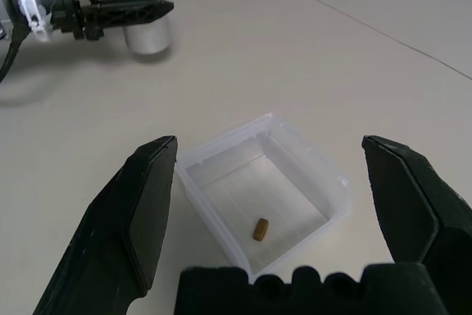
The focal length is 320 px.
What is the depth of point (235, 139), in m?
0.300
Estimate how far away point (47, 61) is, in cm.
41.0
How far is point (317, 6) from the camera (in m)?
0.572
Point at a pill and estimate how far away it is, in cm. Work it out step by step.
Position in the image: (260, 229)
Edge pixels: (256, 239), (265, 219)
Apparent size = √((265 - 256)² + (239 - 219)²) = 22 px
Physical size ≈ 1.7 cm
Distance from the camera = focal length × physical size / apparent size = 320 × 1.7 / 22 = 24.7 cm
